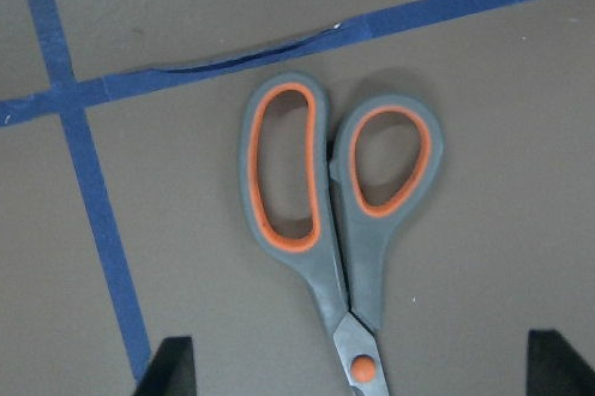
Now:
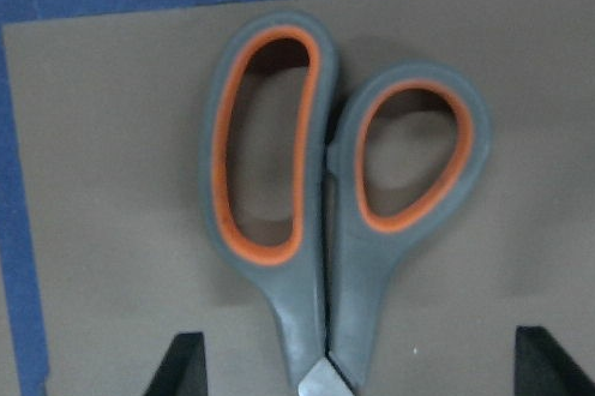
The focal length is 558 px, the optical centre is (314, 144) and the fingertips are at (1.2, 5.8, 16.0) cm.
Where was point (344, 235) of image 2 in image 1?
[350, 223]
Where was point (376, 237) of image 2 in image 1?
[372, 221]
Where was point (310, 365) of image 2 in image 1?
[339, 320]
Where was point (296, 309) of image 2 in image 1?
[323, 280]
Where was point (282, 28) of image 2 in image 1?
[285, 84]
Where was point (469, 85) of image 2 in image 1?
[422, 105]
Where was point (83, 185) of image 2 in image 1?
[157, 214]
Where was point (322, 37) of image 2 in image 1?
[314, 87]
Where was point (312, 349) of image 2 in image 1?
[339, 307]
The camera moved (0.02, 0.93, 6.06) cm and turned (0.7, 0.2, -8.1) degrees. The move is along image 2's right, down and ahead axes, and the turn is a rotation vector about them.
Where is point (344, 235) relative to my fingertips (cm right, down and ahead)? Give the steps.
Same point in image 1: (350, 223)
Lens distortion: small
With the camera's turn undone = (350, 223) rotated by (-0.7, -0.2, 8.1) degrees = (336, 234)
Disparity in x = 336 - 344 = -8 px, too small to triangulate
Depth by eye ≈ 15.3 cm
Right of the camera = (x - centre x) * depth / focal length = (344 - 314) * 15.3 / 558 = 0.8 cm
Down from the camera = (y - centre y) * depth / focal length = (235 - 144) * 15.3 / 558 = 2.5 cm
Offset = (right, down, depth) - fingertips = (0.8, 2.5, 15.3) - (1.2, 5.8, 16.0) = (-0.4, -3.3, -0.7) cm
Between the fingers? no
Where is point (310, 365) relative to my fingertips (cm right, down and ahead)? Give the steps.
Same point in image 1: (339, 320)
Lens distortion: small
With the camera's turn undone = (339, 320) rotated by (-0.7, -0.2, 8.1) degrees = (312, 329)
Disparity in y = 329 - 365 = -36 px
Pixels from centre = 329 - 144 = 185 px
Depth = (focal length * move down - pixels from centre * move ahead) / disparity = (558 * 0.93 - 185 * 6.06) / (-36) = (518.94 - 1121.1) / (-36) = -602.16 / (-36) = 16.7 cm
Right of the camera = (x - centre x) * depth / focal length = (310 - 314) * 16.7 / 558 = -0.1 cm
Down from the camera = (y - centre y) * depth / focal length = (365 - 144) * 16.7 / 558 = 6.6 cm
Offset = (right, down, depth) - fingertips = (-0.1, 6.6, 16.7) - (1.2, 5.8, 16.0) = (-1.3, 0.8, 0.7) cm
Between the fingers? maybe
